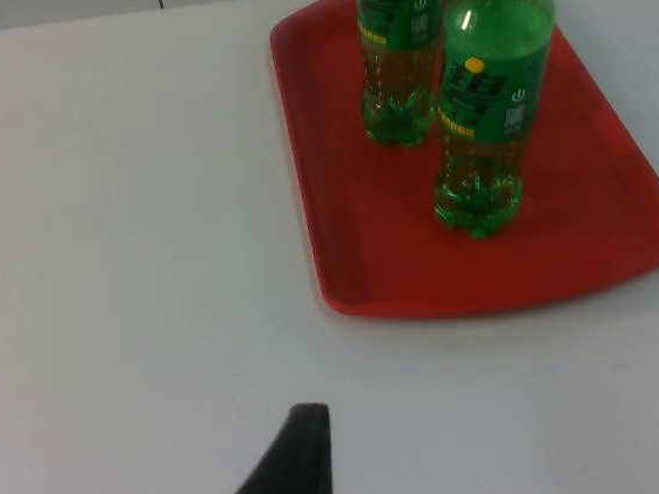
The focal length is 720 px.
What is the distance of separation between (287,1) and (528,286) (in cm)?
40.9

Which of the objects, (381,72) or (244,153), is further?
(244,153)

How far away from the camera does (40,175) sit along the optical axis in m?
0.58

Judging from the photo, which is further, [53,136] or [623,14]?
[623,14]

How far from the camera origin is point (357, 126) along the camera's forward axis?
0.59 m

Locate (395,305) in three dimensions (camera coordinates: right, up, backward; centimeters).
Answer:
(4.3, -3.8, -46.3)

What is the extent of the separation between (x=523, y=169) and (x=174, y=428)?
317 mm

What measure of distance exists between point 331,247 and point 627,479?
23.5cm

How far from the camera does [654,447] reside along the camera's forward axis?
40.4cm

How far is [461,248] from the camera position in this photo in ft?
1.65

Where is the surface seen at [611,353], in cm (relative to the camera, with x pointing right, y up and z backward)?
(17.5, -6.6, -44.5)

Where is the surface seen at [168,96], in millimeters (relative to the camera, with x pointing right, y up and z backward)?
(-141, 132, -639)

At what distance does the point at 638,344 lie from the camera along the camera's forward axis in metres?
0.45

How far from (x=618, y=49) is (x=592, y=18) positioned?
0.05 m

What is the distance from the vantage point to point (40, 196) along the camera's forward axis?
1.855 feet

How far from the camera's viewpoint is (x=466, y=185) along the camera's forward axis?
484 mm

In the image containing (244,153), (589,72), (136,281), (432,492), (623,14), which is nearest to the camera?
(432,492)

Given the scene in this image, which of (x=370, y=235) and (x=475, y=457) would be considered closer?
(x=475, y=457)

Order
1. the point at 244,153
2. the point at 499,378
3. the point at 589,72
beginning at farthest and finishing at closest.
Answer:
the point at 589,72 > the point at 244,153 > the point at 499,378

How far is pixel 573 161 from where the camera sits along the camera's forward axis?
55.2 cm

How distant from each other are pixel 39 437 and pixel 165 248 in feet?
0.50

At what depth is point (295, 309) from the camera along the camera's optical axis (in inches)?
18.96

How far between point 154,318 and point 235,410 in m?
0.09
